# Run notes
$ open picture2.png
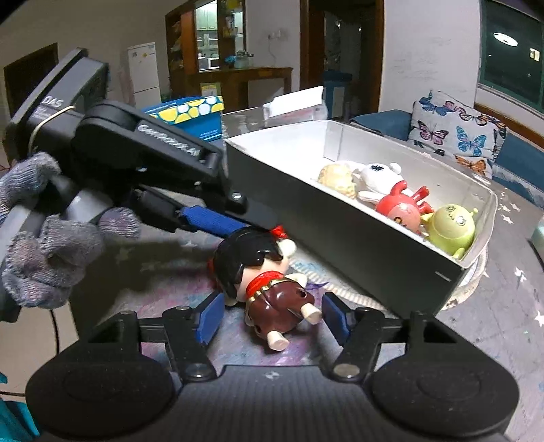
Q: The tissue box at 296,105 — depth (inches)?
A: 18.4
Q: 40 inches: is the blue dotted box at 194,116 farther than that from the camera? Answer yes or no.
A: no
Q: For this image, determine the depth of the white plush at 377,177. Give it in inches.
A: 10.5
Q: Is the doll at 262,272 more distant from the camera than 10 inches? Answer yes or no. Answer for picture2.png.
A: no
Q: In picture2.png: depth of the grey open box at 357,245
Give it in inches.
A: 7.3
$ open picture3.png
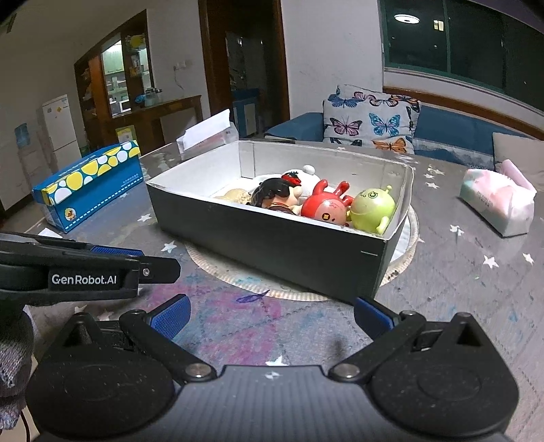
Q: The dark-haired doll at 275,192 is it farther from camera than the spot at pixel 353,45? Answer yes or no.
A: no
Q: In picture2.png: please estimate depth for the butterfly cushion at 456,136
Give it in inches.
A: 43.9
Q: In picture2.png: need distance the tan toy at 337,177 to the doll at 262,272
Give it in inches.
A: 6.3
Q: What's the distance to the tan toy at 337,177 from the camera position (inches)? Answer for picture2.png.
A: 10.6
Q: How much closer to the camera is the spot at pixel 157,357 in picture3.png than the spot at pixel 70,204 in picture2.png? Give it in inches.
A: 2.3
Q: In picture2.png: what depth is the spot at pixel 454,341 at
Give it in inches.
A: 2.4
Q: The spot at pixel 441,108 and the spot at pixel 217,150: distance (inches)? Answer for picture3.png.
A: 78.3
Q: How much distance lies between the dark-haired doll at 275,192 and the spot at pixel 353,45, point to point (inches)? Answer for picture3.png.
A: 74.7
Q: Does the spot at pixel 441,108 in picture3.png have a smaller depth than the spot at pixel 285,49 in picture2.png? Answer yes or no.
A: yes
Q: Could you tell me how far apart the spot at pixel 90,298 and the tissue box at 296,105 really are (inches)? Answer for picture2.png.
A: 19.0
